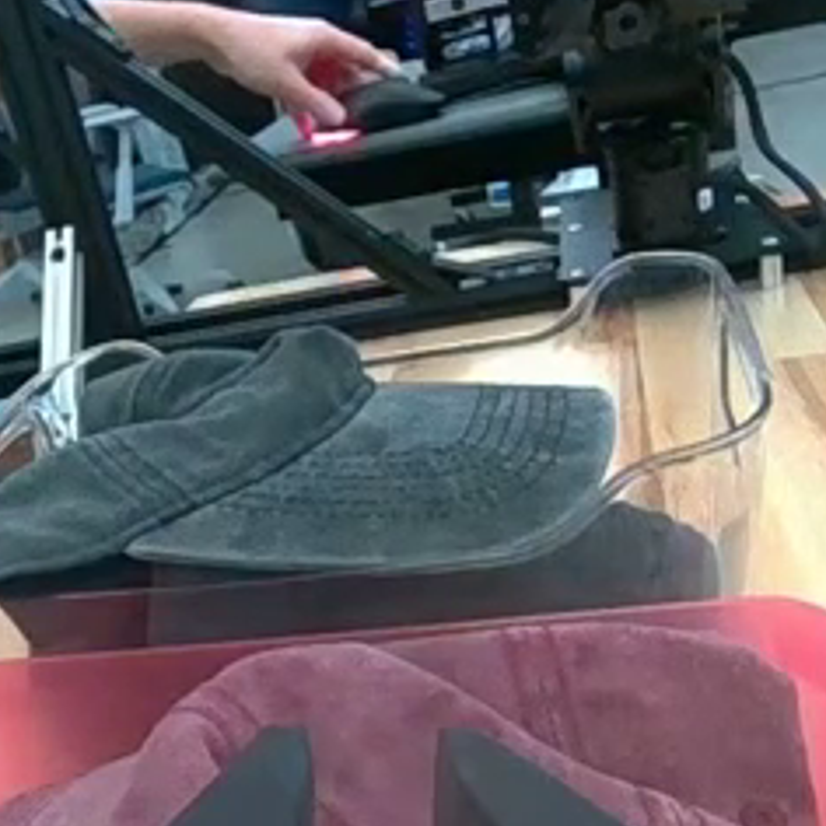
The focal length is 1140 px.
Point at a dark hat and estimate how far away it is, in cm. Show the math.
Pixel: (257, 463)
Edge pixels: (30, 465), (613, 436)
Span in pixels = √((613 − 30)² + (465 − 436)²) = 584 px
Actual span ≈ 16.6 cm
Distance from the camera = focal length × actual span ÷ span in pixels = 1140 × 16.6 ÷ 584 = 32.4 cm
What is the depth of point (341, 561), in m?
0.295
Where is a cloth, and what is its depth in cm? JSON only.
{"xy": [645, 712], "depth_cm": 23.4}
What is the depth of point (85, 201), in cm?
73.2
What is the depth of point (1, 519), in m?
0.315
